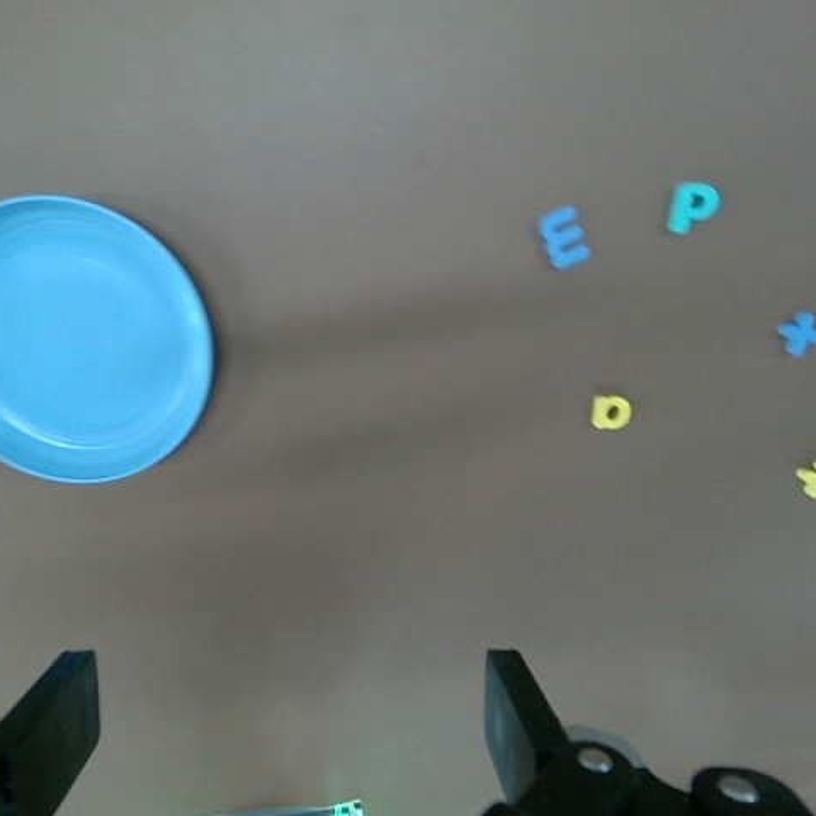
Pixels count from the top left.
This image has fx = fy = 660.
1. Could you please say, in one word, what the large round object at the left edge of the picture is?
Plate
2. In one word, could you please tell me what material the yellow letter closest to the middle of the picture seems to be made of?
Plastic
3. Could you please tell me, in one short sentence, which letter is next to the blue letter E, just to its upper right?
The teal letter P is next to the blue E.
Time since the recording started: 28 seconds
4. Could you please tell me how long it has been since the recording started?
It has been 28 seconds since the recording started.
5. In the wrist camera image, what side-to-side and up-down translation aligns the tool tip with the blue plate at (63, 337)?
Left 18.0 cm, then up 9.1 cm.
